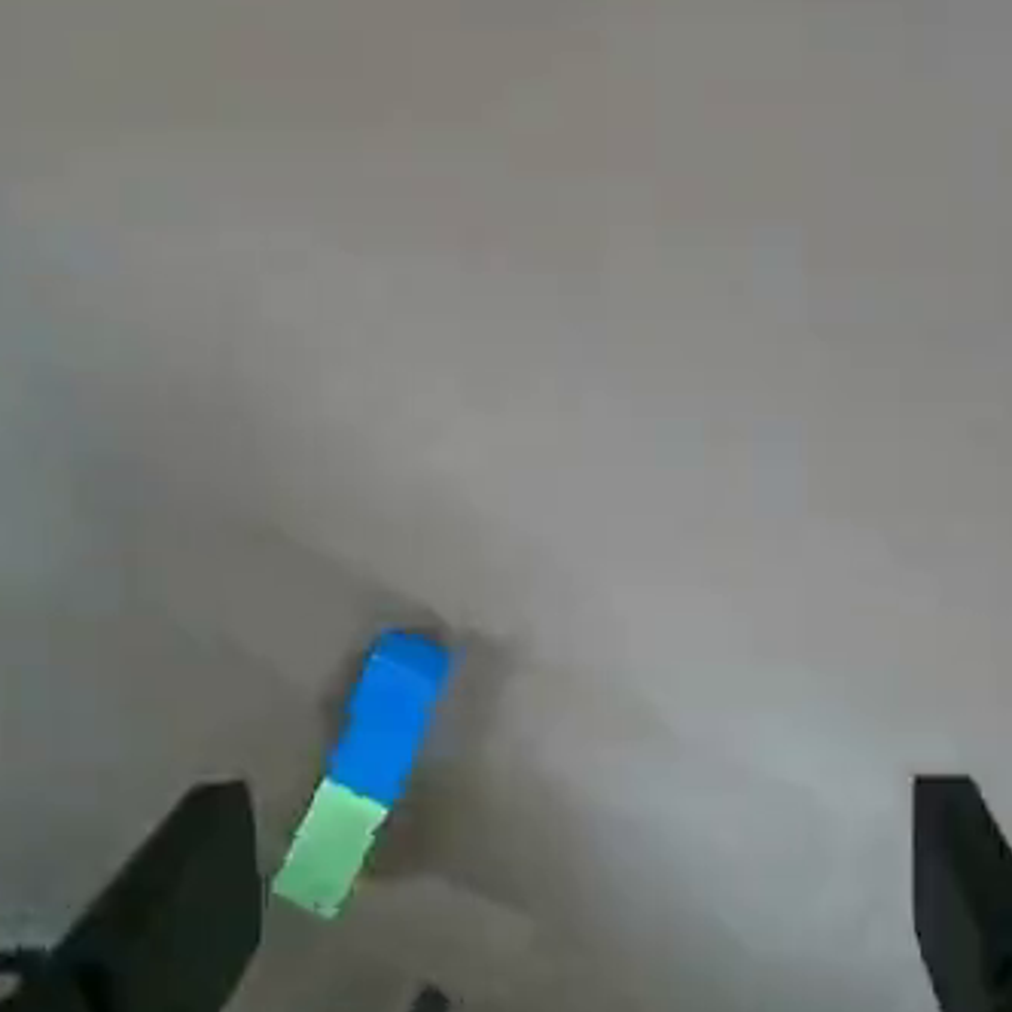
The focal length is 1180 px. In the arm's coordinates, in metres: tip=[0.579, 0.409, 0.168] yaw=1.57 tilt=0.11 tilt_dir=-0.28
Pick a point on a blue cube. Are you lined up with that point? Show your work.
Blue cube: pixel (403, 705)
Where the gripper would land: (647, 449)
Gap right in the image ~ -0.062 m
Gap up in the image ~ -0.062 m
Image right, in the arm's axes = (cos(yaw), sin(yaw)) = (cos(1.57), sin(1.57)) = (0.001, 1.000)
Image up, in the arm's axes = (-sin(yaw), cos(yaw)) = (-1.000, 0.001)
Move = gap right * image right + gap up * image up = -0.062 * (0.001, 1.000) + (-0.062) * (-1.000, 0.001) = (0.062, -0.062) m
Target = tip + move = (0.579, 0.409) + (0.062, -0.062) = (0.641, 0.347) m
Distance to move = sqrt(0.062**2 + (-0.062)**2) = 0.088 m
Lined up (within 0.02 m)? 0.088 >= 0.02, so no
